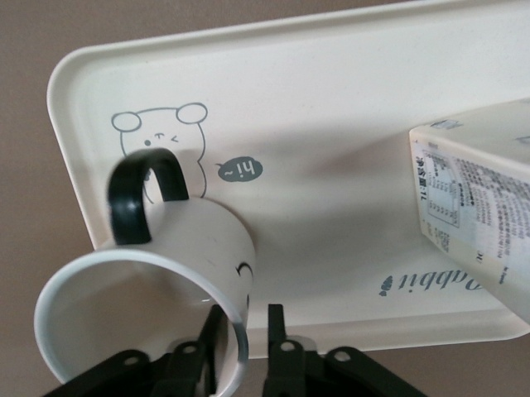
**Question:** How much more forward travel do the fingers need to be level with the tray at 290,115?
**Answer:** 3.6cm

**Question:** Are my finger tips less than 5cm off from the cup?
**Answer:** no

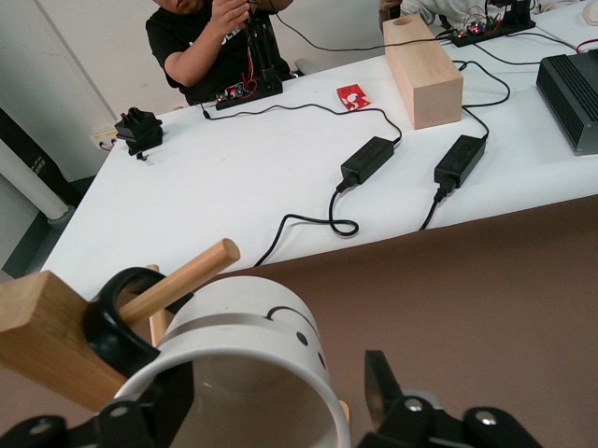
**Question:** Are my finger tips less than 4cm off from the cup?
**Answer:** yes

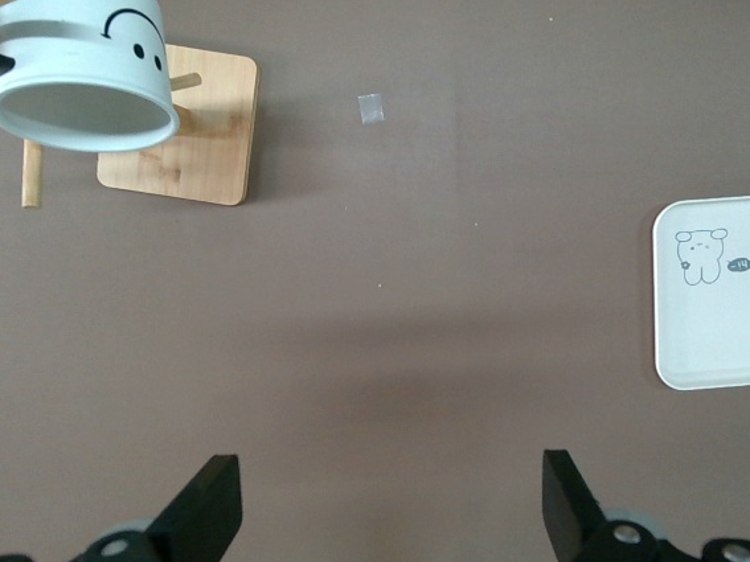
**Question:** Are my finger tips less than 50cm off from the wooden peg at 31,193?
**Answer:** yes

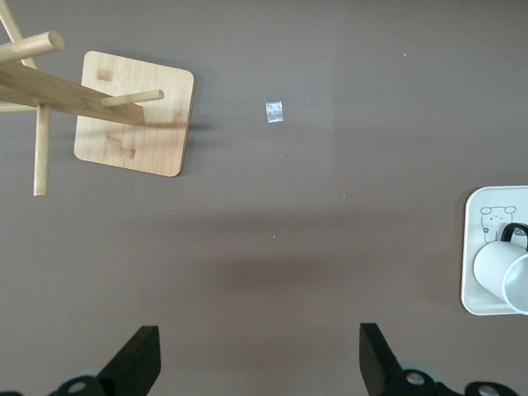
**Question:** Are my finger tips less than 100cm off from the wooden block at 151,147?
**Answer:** yes

